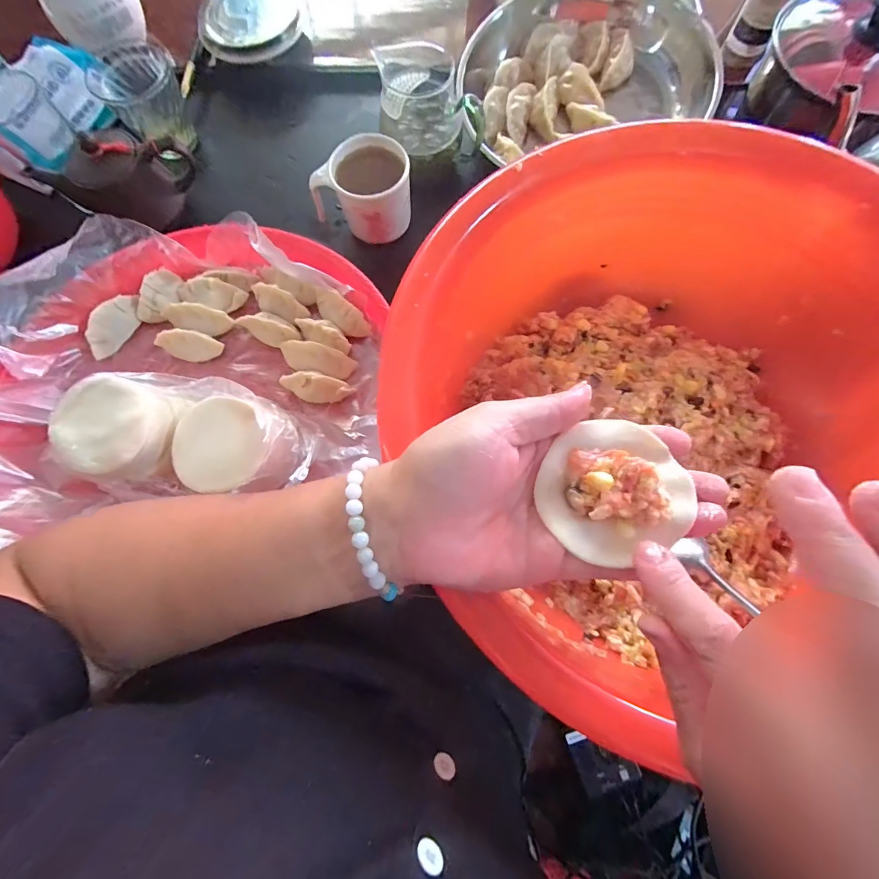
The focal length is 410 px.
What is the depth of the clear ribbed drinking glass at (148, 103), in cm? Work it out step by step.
Endpoints: (105, 56), (196, 149)
Actual span: about 14.5 cm
Span in pixels = sqrt((196 - 105)^2 + (149 - 56)^2) = 130 px
Depth = focal length * actual span / span in pixels = 410 * 14.5 / 130 = 45.7 cm
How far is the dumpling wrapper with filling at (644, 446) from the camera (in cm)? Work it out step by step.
Endpoints: (533, 494), (696, 494)
Actual span: about 7.8 cm
Span in pixels = 696 - 533 = 163 px
Depth = focal length * actual span / span in pixels = 410 * 7.8 / 163 = 19.6 cm
